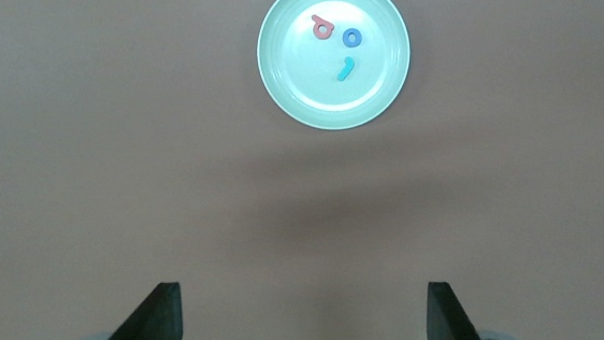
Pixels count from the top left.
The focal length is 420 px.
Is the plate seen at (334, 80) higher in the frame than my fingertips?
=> yes
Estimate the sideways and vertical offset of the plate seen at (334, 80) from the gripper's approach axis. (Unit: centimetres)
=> right 1.3 and up 9.9
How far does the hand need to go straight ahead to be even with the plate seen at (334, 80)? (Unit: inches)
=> 16.1
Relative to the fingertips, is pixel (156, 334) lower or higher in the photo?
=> lower
